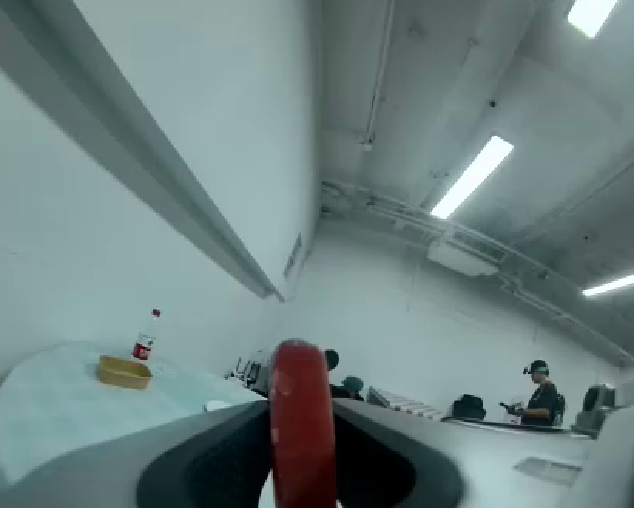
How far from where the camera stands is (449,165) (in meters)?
2.451

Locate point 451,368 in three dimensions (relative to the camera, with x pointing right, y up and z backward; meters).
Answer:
(2.096, -1.651, -3.101)

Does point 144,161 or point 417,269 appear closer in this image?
point 144,161

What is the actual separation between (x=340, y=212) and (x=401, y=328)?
197.7 cm

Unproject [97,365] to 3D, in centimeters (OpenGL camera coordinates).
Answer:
(-68.0, -32.9, -48.2)

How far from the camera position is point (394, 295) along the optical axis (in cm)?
346.0

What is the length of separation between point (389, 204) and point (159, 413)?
332.7 centimetres

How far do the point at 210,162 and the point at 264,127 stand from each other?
476 mm

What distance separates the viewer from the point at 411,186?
2938 mm

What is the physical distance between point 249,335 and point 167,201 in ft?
6.796

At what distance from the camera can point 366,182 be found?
10.429ft

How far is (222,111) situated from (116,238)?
61.7 centimetres

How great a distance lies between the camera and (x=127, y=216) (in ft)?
2.194

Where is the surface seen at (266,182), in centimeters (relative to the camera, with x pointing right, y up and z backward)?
(-30.4, 44.4, -140.8)

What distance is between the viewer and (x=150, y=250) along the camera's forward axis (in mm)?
823

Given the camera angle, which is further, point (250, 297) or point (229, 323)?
point (250, 297)

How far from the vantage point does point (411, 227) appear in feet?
12.537

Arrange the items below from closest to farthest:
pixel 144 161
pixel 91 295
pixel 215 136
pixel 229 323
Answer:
pixel 91 295 < pixel 144 161 < pixel 215 136 < pixel 229 323

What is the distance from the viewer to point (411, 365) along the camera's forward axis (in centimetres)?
307.8

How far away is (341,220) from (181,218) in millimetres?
3106

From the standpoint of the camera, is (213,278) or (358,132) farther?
(358,132)

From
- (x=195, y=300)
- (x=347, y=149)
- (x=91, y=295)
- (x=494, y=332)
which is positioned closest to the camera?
(x=91, y=295)

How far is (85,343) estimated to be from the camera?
546mm
